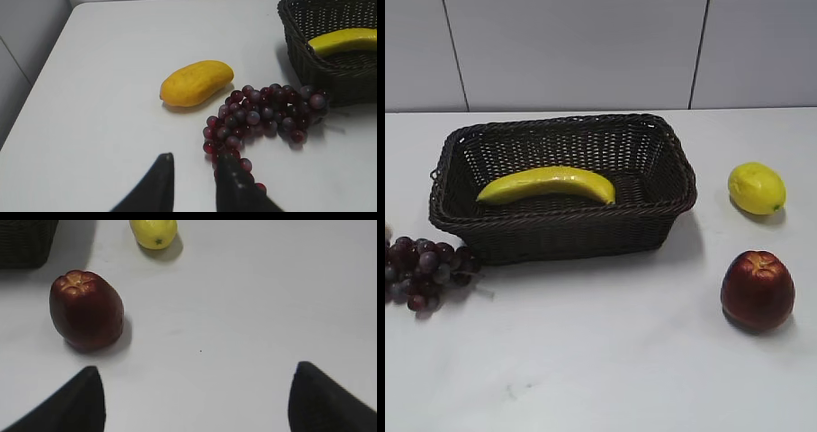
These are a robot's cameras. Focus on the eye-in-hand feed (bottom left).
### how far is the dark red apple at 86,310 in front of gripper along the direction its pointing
21.7 cm

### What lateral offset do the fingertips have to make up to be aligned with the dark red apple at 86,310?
10.3 cm to the left

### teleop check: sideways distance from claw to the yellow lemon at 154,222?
4.9 cm to the left

